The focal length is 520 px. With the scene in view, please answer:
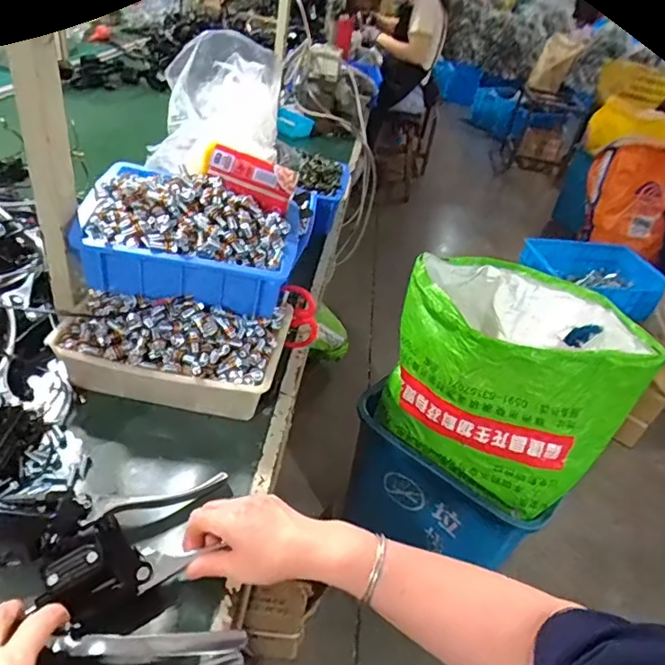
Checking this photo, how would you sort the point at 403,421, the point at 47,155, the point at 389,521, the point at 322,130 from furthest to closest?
the point at 322,130, the point at 389,521, the point at 403,421, the point at 47,155

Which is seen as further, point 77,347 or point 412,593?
point 77,347

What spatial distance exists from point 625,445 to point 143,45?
2.42 meters

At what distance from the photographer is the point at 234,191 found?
0.65 m

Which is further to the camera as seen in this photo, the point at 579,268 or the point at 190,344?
the point at 579,268

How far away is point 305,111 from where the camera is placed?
1.64 m

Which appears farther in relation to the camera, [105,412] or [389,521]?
[389,521]

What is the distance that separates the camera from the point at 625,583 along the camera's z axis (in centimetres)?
145.2

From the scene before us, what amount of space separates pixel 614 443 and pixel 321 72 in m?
1.59

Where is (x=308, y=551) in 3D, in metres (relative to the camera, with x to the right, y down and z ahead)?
(-0.020, 0.182, 0.434)

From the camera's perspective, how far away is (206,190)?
2.025 ft

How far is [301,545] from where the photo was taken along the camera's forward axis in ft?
1.43

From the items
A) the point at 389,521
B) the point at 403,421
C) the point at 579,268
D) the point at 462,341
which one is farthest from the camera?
the point at 579,268

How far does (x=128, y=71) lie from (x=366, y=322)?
3.835 feet

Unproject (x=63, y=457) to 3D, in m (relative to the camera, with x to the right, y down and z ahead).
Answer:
(-0.279, 0.130, 0.541)

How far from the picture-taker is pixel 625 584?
4.762 ft

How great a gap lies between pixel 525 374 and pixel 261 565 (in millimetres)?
544

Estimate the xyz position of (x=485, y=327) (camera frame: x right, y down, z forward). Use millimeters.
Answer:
(335, -11, 1141)

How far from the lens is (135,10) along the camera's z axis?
7.412ft

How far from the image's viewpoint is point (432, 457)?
959mm

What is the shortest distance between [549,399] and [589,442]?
0.406ft

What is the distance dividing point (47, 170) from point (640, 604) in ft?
5.60

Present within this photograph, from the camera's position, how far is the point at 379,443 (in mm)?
1095
